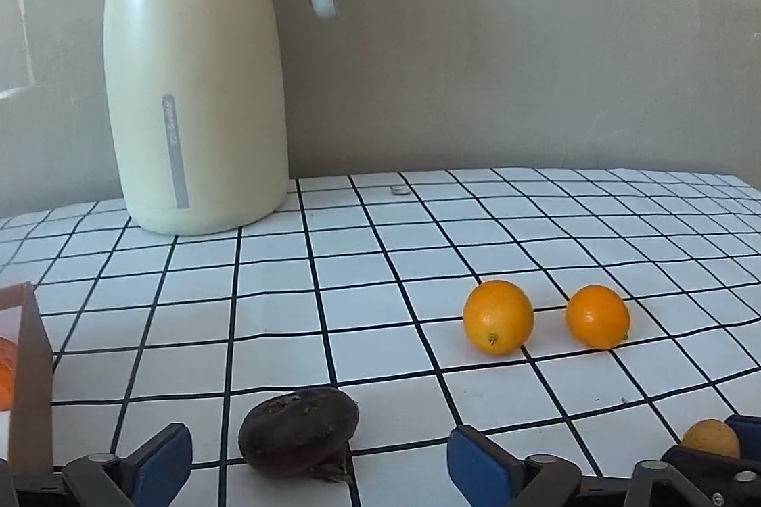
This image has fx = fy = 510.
1. For a two-finger grasp, how wide is the dark brown fruit at column 296, row 428, in millimetres? No need to be exact. Format: JSON
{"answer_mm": 40}
2. How far back from the lens is the dark brown fruit at column 296, row 428, in millimetres? No need to be exact. Format: JSON
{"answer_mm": 167}
3. Who's closer to the camera, the cream thermos jug or the tan fruit at column 712, row 437? Format: JSON
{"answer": "tan fruit"}
